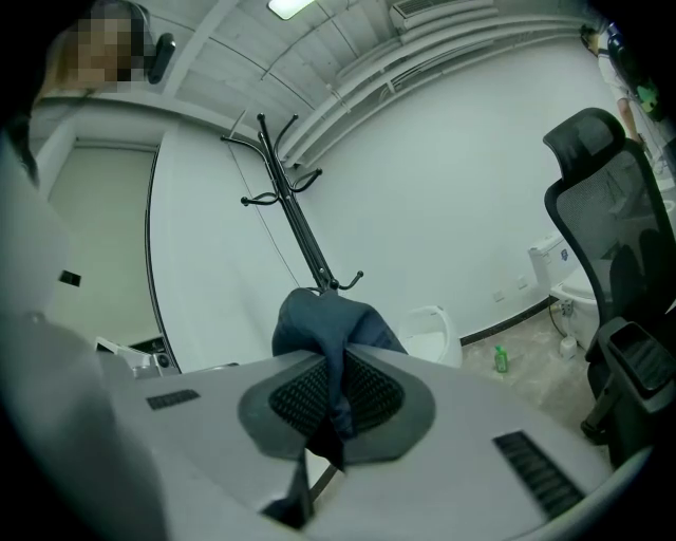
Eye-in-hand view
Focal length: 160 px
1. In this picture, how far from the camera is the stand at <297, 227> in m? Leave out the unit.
0.46
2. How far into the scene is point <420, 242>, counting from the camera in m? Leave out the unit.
1.33
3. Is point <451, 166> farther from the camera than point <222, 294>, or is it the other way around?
point <451, 166>
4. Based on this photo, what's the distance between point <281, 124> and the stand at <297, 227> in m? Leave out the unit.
1.88
